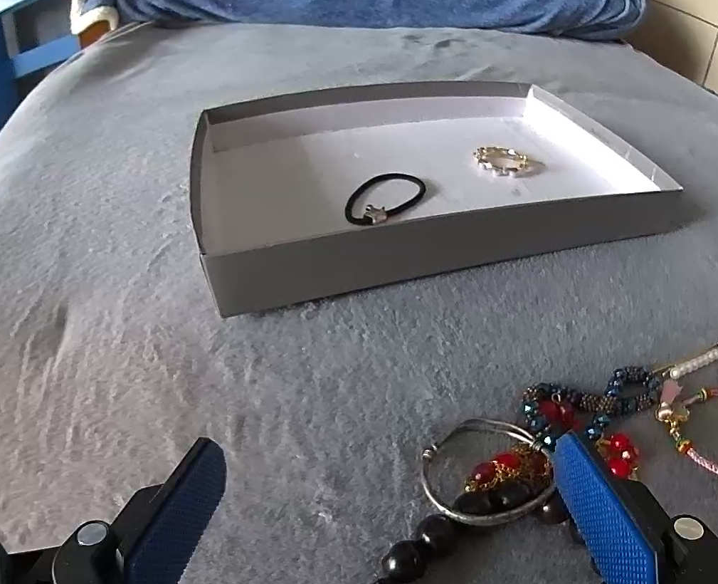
Question: Estimate the camera's range to point (531, 210). (Unit: cm)
Answer: Approx. 19.9 cm

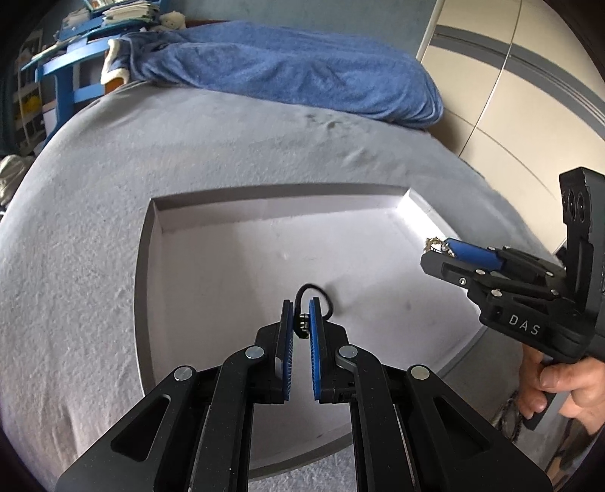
Question: Estimate the camera's range to point (317, 134). (Unit: cm)
Answer: Approx. 42.9 cm

